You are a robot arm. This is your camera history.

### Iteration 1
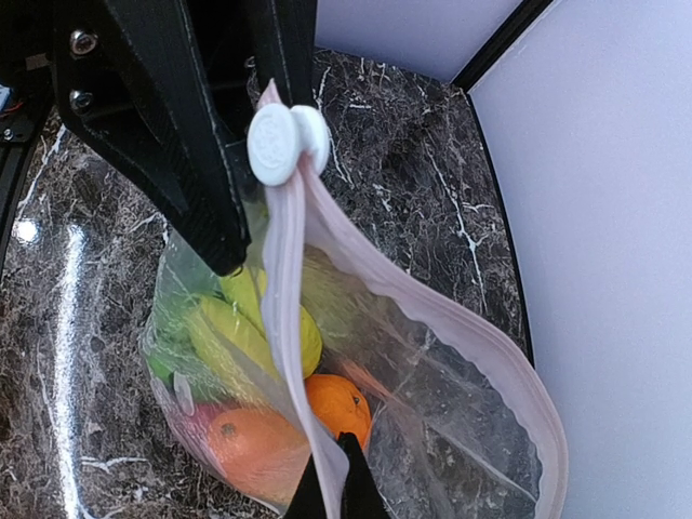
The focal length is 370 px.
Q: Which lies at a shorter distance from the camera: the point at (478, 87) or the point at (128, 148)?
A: The point at (128, 148).
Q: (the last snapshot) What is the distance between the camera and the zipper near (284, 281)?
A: 72 millimetres.

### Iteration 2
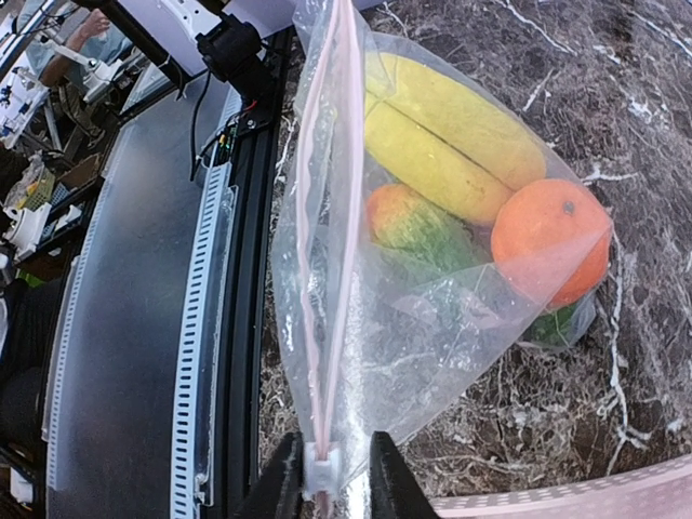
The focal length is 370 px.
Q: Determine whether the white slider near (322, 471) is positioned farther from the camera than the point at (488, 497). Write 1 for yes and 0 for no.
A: 0
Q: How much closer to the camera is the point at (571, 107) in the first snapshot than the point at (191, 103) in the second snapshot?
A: 219 millimetres.
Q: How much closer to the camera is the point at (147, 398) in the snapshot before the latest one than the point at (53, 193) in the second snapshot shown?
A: 868 millimetres.

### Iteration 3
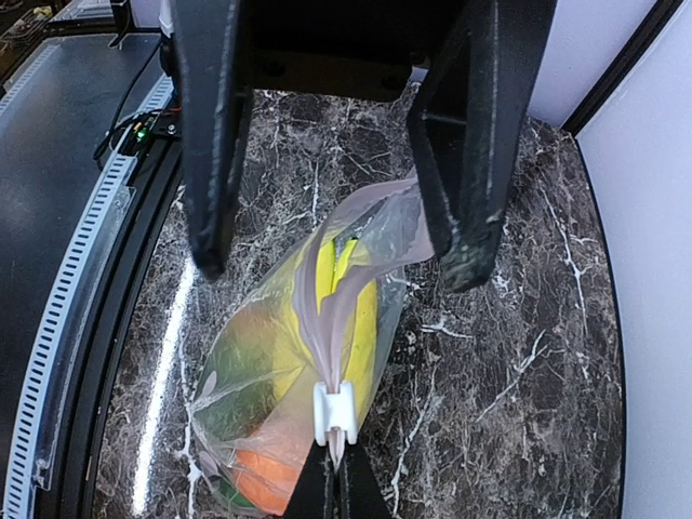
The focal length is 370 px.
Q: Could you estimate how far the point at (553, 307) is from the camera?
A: 476 millimetres.
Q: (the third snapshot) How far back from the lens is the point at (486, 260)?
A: 66 millimetres.
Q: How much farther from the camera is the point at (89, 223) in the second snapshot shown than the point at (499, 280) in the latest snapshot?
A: 209 millimetres.
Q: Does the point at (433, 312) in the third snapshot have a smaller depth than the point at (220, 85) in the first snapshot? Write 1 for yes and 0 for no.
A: 0
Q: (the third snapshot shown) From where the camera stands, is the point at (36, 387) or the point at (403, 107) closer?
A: The point at (36, 387).
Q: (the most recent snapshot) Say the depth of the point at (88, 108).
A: 503 millimetres.
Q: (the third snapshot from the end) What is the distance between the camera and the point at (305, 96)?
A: 75 millimetres.
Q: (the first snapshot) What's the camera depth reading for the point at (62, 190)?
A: 345 millimetres.
